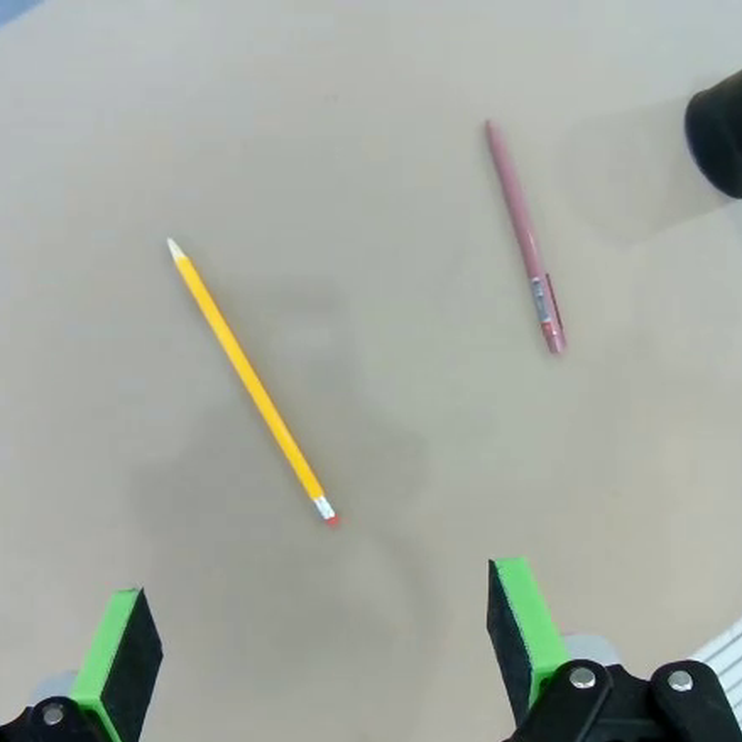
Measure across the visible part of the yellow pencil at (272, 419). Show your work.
True size ≈ 18.5 cm
Endpoints: (169, 241), (334, 524)
Size in pixels = √((334 - 169)² + (524 - 241)²) = 328 px
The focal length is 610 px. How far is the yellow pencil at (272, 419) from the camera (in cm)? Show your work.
Distance = focal length × true size / size in pixels = 610 × 18.5 / 328 = 34.4 cm
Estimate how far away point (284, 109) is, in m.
0.33
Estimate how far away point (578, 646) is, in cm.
10.7
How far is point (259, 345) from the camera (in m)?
0.34
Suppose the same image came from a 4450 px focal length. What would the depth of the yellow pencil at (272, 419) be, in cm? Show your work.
Distance = focal length × true size / size in pixels = 4450 × 18.5 / 328 = 251.0 cm
